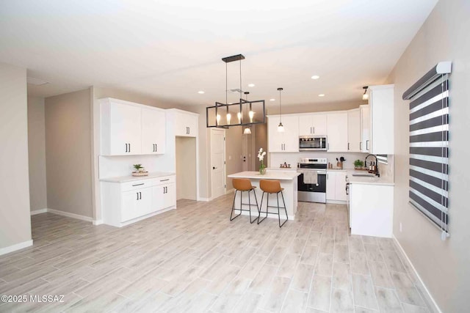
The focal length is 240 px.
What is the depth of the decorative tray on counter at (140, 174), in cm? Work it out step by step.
Edge pixels: (131, 174), (148, 173)
Physical size: about 36.8 cm
Apparent size = sqrt((148 - 131)^2 + (174 - 173)^2) = 17 px
Distance from the camera = focal length * physical size / apparent size = 240 * 36.8 / 17 = 519.5 cm
